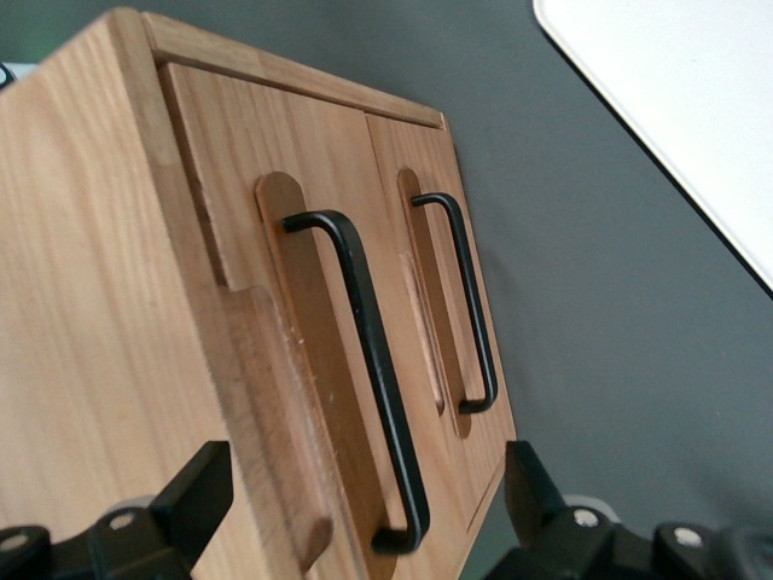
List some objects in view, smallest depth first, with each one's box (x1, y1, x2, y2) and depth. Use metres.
1. wooden cabinet: [0, 10, 515, 579], 0.170 m
2. white board: [534, 0, 773, 290], 0.353 m

